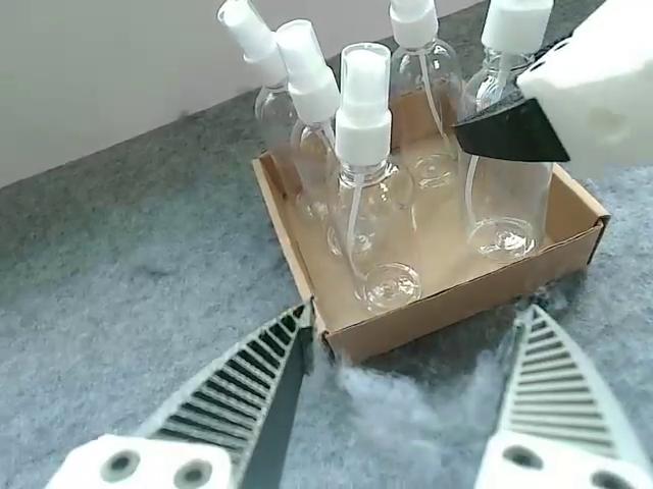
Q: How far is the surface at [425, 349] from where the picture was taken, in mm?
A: roughly 246 mm
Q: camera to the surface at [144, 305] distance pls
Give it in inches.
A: roughly 12.3 in
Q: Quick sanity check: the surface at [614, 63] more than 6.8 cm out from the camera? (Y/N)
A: Y
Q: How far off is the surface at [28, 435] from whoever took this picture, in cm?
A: roughly 27.0 cm
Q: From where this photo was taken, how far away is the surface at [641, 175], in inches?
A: roughly 11.1 in
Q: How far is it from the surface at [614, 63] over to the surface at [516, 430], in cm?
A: roughly 9.6 cm
